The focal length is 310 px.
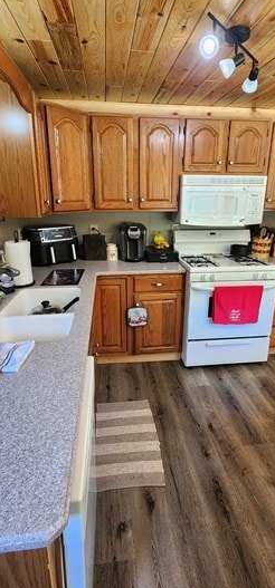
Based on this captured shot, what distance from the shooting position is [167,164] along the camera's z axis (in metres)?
2.57

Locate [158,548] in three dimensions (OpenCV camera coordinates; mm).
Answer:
(94, 1129, 1433)

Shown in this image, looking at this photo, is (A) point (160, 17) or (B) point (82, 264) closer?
(A) point (160, 17)

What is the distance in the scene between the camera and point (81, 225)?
2.97 metres

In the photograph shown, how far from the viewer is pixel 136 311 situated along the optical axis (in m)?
2.66

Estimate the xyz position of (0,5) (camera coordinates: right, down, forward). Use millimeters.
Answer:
(-595, -1263, 1314)

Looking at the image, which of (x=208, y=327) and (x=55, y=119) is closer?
(x=55, y=119)

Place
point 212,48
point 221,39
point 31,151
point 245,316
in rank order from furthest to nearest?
1. point 245,316
2. point 31,151
3. point 221,39
4. point 212,48

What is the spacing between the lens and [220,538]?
1468 mm

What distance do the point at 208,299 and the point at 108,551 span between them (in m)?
1.71

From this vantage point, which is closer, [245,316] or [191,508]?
[191,508]

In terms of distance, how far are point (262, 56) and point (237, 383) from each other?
2.31 metres

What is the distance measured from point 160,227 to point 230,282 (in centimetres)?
94

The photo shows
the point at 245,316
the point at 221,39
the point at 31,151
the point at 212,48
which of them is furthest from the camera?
the point at 245,316

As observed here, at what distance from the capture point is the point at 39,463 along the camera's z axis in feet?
2.47

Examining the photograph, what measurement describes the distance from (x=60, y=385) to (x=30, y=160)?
152 cm

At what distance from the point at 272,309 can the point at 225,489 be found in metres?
1.48

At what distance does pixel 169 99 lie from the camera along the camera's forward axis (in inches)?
103

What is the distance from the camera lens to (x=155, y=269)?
2.60 m

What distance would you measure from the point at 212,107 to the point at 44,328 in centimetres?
255

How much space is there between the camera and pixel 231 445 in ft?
6.46

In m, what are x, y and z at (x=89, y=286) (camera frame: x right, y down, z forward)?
(-0.32, -0.06, 2.12)

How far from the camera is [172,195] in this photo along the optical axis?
2663mm
